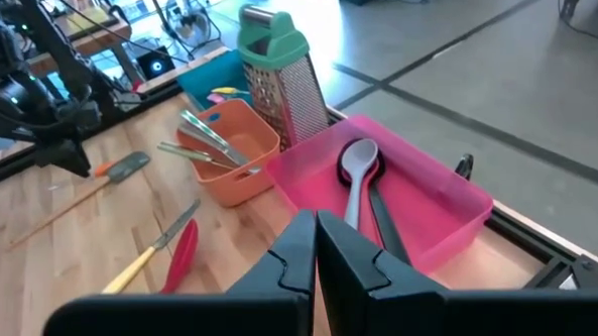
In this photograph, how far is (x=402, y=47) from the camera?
261.6 centimetres

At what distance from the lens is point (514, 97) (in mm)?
1912

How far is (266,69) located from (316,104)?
0.338ft

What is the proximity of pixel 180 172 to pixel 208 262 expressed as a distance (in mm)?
238

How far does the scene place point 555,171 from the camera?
58.35 inches

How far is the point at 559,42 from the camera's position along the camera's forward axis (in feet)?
7.256

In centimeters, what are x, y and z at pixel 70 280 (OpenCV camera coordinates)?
(-35.5, 17.4, 49.3)

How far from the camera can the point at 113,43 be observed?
1.596 m

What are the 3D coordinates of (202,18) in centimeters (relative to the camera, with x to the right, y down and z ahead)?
(-100.6, -154.9, 337.8)

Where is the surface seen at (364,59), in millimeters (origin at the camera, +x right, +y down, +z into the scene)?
(515, -860, 2612)

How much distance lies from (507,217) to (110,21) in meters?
1.934

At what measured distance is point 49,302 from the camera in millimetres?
469

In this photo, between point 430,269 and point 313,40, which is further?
point 313,40

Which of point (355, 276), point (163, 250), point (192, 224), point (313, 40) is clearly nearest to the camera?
point (355, 276)

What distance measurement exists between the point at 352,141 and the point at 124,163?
1.584 ft

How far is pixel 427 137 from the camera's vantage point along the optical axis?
1.803m

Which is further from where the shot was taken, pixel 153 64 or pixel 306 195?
pixel 153 64

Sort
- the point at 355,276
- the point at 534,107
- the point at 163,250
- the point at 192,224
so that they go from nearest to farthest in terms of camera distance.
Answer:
the point at 355,276 → the point at 192,224 → the point at 163,250 → the point at 534,107

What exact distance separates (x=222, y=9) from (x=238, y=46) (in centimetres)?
429.5

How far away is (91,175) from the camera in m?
0.692

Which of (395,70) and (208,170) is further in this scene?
(395,70)

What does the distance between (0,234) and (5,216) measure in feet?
0.188

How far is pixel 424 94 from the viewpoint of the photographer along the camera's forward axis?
2105 mm
